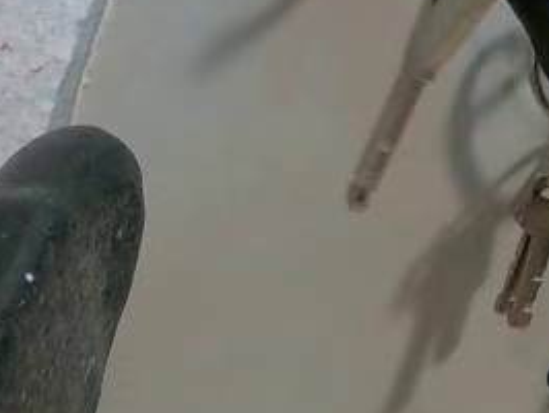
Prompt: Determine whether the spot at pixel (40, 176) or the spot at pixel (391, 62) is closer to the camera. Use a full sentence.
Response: Of the spot at pixel (391, 62) and the spot at pixel (40, 176), the one nearer the lens is the spot at pixel (40, 176).

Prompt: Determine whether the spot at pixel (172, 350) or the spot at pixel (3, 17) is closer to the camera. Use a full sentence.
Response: Of the spot at pixel (3, 17) and the spot at pixel (172, 350), the one nearer the lens is the spot at pixel (3, 17).

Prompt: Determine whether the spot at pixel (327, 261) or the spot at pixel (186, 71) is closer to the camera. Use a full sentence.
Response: Of the spot at pixel (186, 71) and the spot at pixel (327, 261), the one nearer the lens is the spot at pixel (186, 71).

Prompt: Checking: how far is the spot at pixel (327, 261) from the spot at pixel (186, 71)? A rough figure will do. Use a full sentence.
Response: The spot at pixel (186, 71) lies at a distance from the spot at pixel (327, 261) of about 6cm.

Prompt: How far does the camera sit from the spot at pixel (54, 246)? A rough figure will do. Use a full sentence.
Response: Relative to the camera, the spot at pixel (54, 246) sits at a depth of 7cm.

